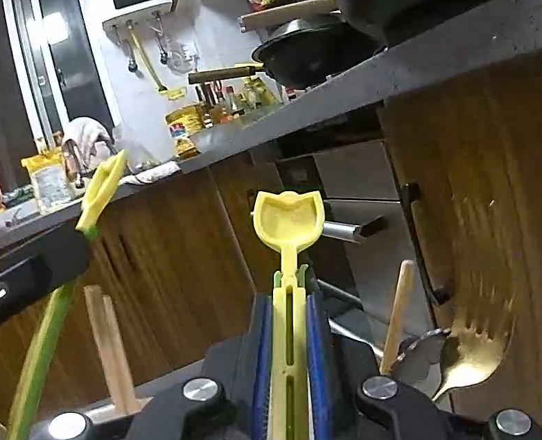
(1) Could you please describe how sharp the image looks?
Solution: The image is somewhat soft, with blurred detail in places.
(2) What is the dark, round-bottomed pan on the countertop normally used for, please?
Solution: Cooking or frying food
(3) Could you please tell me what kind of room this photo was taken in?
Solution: A kitchen
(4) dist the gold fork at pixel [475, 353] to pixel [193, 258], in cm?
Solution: Around 140.6 cm
